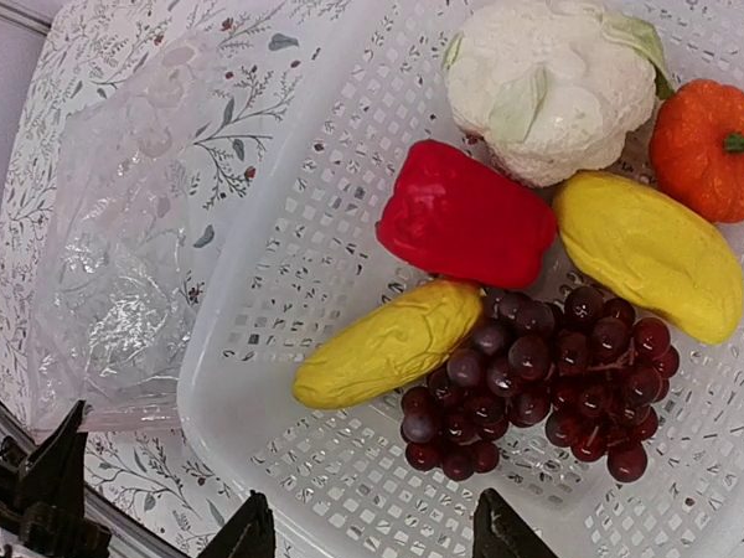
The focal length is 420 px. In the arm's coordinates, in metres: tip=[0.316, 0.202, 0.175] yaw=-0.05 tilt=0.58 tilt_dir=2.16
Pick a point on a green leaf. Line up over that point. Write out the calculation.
Green leaf: pixel (517, 106)
Where the gripper would land: (459, 398)
Gap right in the image: about 0.037 m
Gap up in the image: about 0.134 m
Image right, in the arm's axes = (cos(yaw), sin(yaw)) = (cos(-0.05), sin(-0.05)) = (0.999, -0.050)
Image up, in the arm's axes = (-sin(yaw), cos(yaw)) = (0.050, 0.999)
Move = gap right * image right + gap up * image up = 0.037 * (0.999, -0.050) + 0.134 * (0.050, 0.999) = (0.044, 0.132) m
Goal = tip + move = (0.316, 0.202) + (0.044, 0.132) = (0.360, 0.334) m
Distance to move = sqrt(0.044^2 + 0.132^2) = 0.139 m
Lined up before the move (within 0.02 m)? 0.139 >= 0.02, so no
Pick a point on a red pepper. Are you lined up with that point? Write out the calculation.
Red pepper: pixel (456, 220)
Where the gripper would land: (459, 398)
Gap right in the image: about 0.005 m
Gap up in the image: about 0.088 m
Image right, in the arm's axes = (cos(yaw), sin(yaw)) = (cos(-0.05), sin(-0.05)) = (0.999, -0.050)
Image up, in the arm's axes = (-sin(yaw), cos(yaw)) = (0.050, 0.999)
Move = gap right * image right + gap up * image up = 0.005 * (0.999, -0.050) + 0.088 * (0.050, 0.999) = (0.009, 0.088) m
Goal = tip + move = (0.316, 0.202) + (0.009, 0.088) = (0.325, 0.290) m
Distance to move = sqrt(0.009^2 + 0.088^2) = 0.088 m
Lined up (within 0.02 m)? 0.088 >= 0.02, so no
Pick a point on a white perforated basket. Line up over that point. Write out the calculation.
White perforated basket: pixel (305, 267)
Where the gripper would land: (459, 398)
Gap right in the image: about -0.080 m
Gap up in the image: about 0.071 m
Image right, in the arm's axes = (cos(yaw), sin(yaw)) = (cos(-0.05), sin(-0.05)) = (0.999, -0.050)
Image up, in the arm's axes = (-sin(yaw), cos(yaw)) = (0.050, 0.999)
Move = gap right * image right + gap up * image up = -0.080 * (0.999, -0.050) + 0.071 * (0.050, 0.999) = (-0.076, 0.075) m
Goal = tip + move = (0.316, 0.202) + (-0.076, 0.075) = (0.240, 0.277) m
Distance to move = sqrt((-0.076)^2 + 0.075^2) = 0.107 m
Lined up before the move (within 0.02 m)? 0.107 >= 0.02, so no
